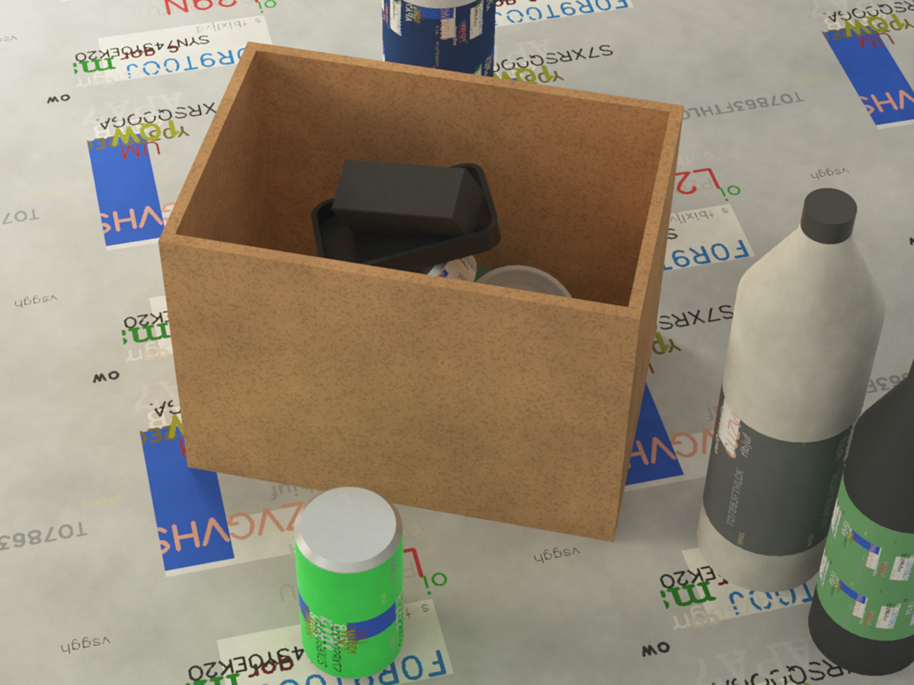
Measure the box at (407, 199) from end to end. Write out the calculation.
Physical size ≈ 9.6 cm
Edges: (336, 193), (480, 206)
Apparent size = √((480 - 336)² + (206 - 193)²) = 145 px
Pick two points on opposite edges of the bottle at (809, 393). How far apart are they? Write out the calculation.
Physical size ≈ 8.6 cm
Edges: (724, 372), (862, 406)
Apparent size = √((862 - 724)² + (406 - 372)²) = 142 px
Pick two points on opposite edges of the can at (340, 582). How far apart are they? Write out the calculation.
Physical size ≈ 6.4 cm
Edges: (298, 583), (403, 581)
Apparent size = √((403 - 298)² + (583 - 581)²) = 105 px
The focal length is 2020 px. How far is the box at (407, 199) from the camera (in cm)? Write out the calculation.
Depth = focal length · physical size / apparent size = 2020 · 9.6 / 145 = 133.7 cm
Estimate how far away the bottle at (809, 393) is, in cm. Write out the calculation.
Depth = focal length · physical size / apparent size = 2020 · 8.6 / 142 = 122.3 cm
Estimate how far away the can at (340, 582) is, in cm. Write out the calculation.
Depth = focal length · physical size / apparent size = 2020 · 6.4 / 105 = 123.1 cm
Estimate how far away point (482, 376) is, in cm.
127.4
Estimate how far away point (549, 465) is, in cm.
132.4
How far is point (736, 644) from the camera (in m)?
1.314
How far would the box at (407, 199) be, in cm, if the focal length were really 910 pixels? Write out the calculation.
Depth = focal length · physical size / apparent size = 910 · 9.6 / 145 = 60.2 cm
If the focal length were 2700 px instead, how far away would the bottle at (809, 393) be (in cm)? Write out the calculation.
Depth = focal length · physical size / apparent size = 2700 · 8.6 / 142 = 163.5 cm
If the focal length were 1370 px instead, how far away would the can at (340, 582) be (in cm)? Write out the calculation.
Depth = focal length · physical size / apparent size = 1370 · 6.4 / 105 = 83.5 cm
